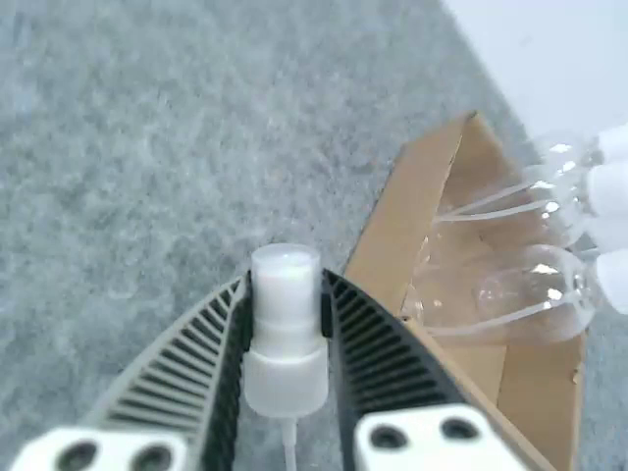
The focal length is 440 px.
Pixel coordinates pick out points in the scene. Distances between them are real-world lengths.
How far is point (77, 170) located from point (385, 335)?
0.381 ft

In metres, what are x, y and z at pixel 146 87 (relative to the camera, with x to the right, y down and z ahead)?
(-0.064, -0.059, 0.171)

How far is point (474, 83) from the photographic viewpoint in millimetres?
351

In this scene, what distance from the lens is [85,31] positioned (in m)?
0.16

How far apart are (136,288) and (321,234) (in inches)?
3.28

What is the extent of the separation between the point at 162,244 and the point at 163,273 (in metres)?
0.01

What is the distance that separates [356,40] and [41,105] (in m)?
0.17

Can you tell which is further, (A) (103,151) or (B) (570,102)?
(B) (570,102)

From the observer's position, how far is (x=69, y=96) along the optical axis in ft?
0.50

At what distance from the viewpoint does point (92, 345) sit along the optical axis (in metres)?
0.14

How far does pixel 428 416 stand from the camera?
7.8cm

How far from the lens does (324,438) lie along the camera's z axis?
0.19 m

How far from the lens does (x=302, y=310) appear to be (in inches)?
4.91

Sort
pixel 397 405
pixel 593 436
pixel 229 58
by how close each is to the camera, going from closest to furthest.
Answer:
pixel 397 405 → pixel 229 58 → pixel 593 436

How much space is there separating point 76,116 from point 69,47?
0.085ft

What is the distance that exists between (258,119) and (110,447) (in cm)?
15.4

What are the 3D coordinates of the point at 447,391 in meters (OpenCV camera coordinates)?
(0.026, 0.029, 0.087)

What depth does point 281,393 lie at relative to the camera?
0.425 ft

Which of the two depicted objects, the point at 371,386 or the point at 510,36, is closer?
the point at 371,386

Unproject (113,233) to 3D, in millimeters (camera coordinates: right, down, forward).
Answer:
(-68, -3, 151)

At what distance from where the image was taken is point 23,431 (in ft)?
0.41

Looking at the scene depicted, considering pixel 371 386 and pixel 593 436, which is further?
pixel 593 436

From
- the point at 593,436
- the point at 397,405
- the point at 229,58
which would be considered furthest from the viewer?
the point at 593,436
